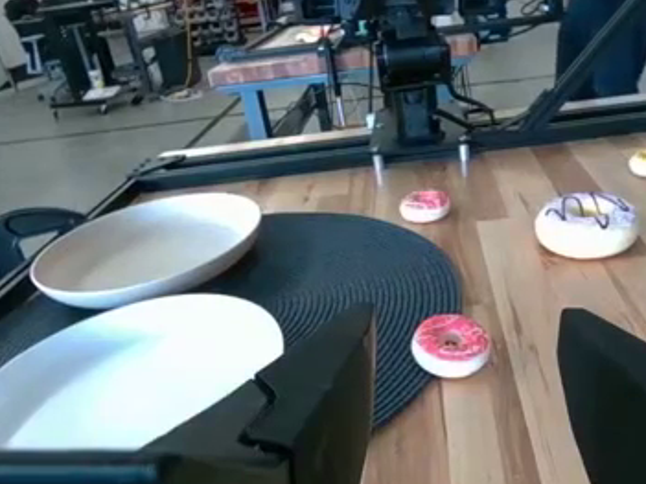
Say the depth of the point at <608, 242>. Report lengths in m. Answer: 0.435
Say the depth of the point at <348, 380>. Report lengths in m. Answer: 0.080
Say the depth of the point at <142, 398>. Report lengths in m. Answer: 0.402
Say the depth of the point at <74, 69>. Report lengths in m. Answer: 5.142
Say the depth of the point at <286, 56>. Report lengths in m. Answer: 1.817
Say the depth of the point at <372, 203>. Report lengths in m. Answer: 0.636
